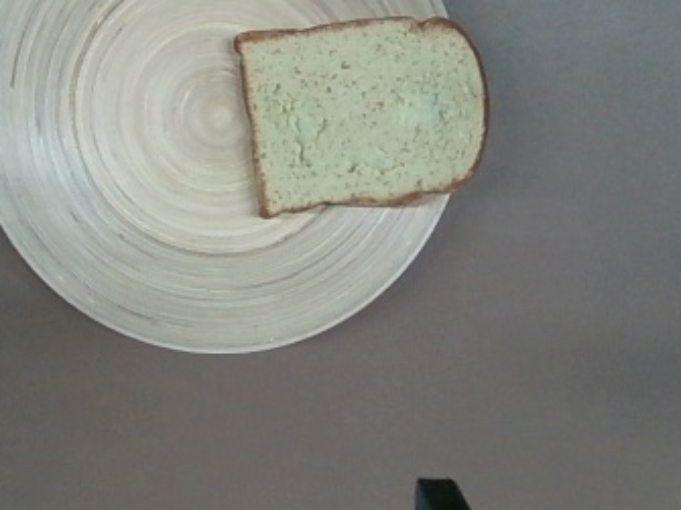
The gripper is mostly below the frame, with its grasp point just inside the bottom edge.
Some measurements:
The bread @ column 366, row 110 is positioned to the gripper's right.
Relative to the jaws, the side-to-side position of the crust @ column 436, row 23 is 12.5 cm right.
To be level with the bread @ column 366, row 110, the gripper must still advance 31.7 cm.
In the wrist camera frame, the gripper points at the crust @ column 436, row 23 by going up.
To center on the plate @ column 104, row 100, the arm must translate left.
The approach depth from the fingertips to the plate @ column 104, row 100 is about 35.6 cm.
